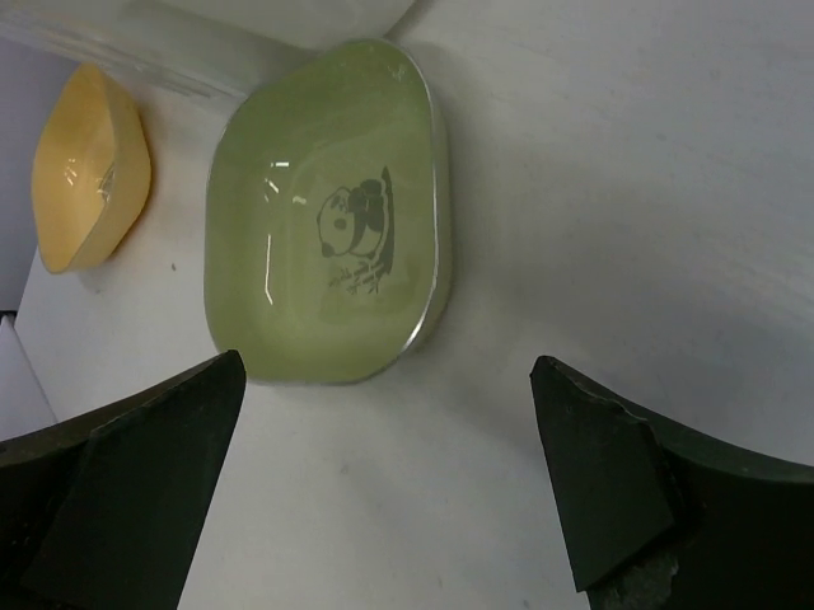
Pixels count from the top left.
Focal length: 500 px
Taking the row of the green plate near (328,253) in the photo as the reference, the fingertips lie below it.
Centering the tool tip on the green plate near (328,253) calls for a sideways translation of 3.4 centimetres left.
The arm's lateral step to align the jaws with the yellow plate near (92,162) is 26.3 centimetres left.
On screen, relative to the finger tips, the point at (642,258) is higher.
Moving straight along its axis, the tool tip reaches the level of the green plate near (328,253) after 10.1 centimetres.
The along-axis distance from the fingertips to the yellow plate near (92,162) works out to 28.0 centimetres.
